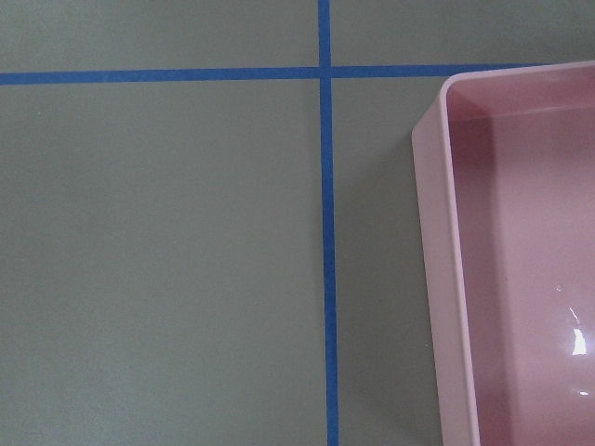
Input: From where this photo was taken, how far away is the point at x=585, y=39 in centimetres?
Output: 37.4 cm.
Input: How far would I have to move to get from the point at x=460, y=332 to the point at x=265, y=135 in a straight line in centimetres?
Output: 21.9 cm.
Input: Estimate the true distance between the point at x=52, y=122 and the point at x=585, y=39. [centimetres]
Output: 46.7 cm.
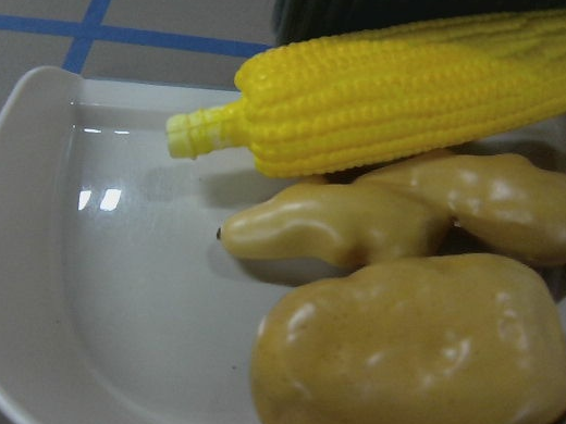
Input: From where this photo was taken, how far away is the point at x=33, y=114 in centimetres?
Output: 21.3 cm.
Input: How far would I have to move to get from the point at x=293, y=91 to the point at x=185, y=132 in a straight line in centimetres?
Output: 4.3 cm.
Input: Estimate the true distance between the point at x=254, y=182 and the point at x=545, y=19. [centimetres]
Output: 13.0 cm.
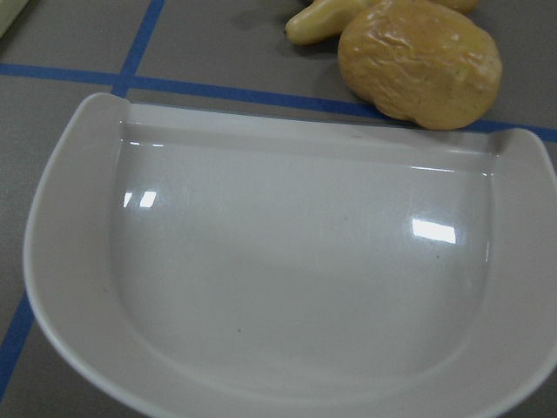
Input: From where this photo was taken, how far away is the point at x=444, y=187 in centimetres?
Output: 22.4 cm.
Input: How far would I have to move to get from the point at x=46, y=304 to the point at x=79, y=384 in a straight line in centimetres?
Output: 4.3 cm.
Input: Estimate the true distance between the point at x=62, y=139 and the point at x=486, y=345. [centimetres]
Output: 22.9 cm.
